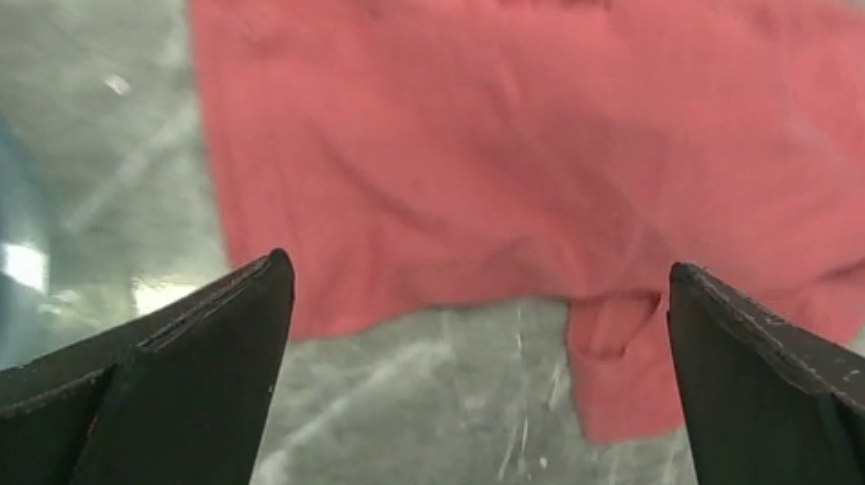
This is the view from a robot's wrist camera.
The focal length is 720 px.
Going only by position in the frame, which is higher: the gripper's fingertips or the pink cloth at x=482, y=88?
the pink cloth at x=482, y=88
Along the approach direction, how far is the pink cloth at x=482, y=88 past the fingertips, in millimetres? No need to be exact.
165 mm
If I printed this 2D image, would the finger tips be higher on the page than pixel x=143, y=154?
no
